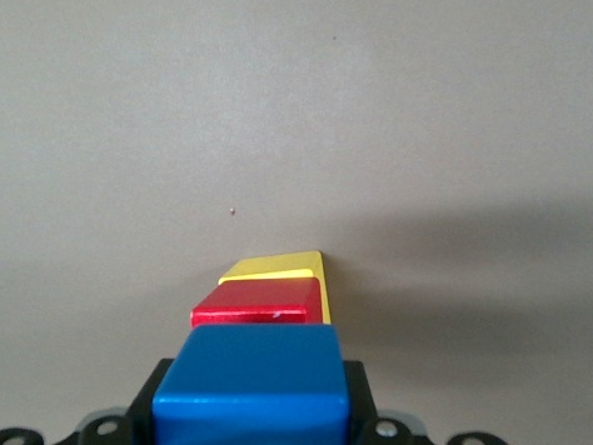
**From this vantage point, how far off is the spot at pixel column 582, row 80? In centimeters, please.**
Somewhere near 25.3 centimeters.

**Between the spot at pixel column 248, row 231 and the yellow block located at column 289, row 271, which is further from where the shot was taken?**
The spot at pixel column 248, row 231 is further.

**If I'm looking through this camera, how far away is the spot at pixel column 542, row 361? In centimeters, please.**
Roughly 27.5 centimeters from the viewpoint.

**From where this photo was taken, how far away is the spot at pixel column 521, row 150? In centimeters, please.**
I'd say 26.1 centimeters.

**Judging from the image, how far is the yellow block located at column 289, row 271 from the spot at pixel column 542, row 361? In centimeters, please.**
~15.8 centimeters

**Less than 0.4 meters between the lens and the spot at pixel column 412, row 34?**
yes

